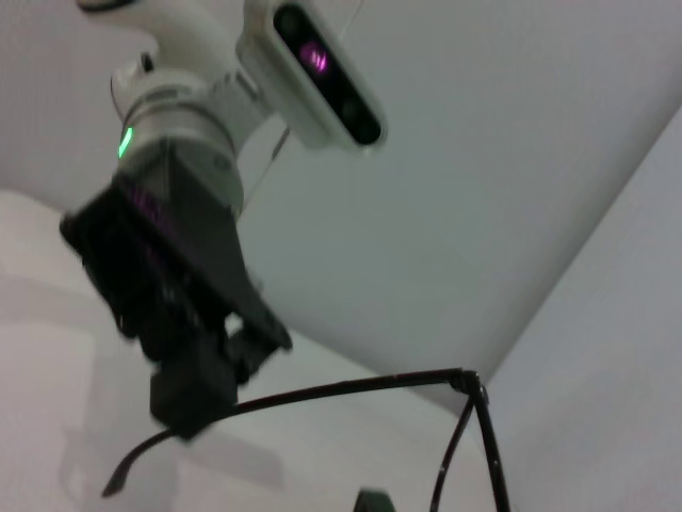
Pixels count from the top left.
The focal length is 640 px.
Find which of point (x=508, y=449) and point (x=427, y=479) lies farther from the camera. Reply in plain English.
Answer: In this photo, of point (x=508, y=449) and point (x=427, y=479), the more distant one is point (x=508, y=449).
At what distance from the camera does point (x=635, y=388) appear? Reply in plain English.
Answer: Point (x=635, y=388) appears at a camera distance of 66.6 cm.
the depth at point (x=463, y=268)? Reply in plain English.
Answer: The camera sees point (x=463, y=268) at a depth of 81.2 cm.
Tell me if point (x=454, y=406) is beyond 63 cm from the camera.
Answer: yes
